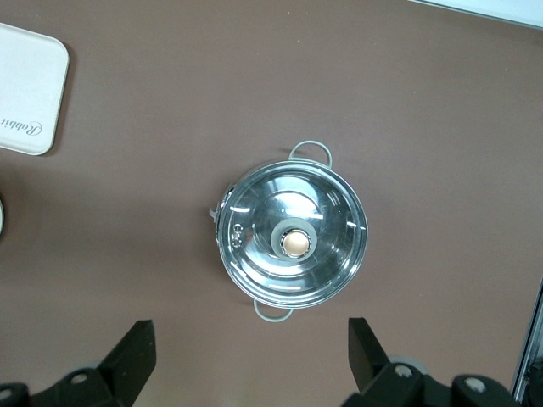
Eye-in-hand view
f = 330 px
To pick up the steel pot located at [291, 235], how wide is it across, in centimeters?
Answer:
24.6cm.
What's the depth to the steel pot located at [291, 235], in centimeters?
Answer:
47.9cm.
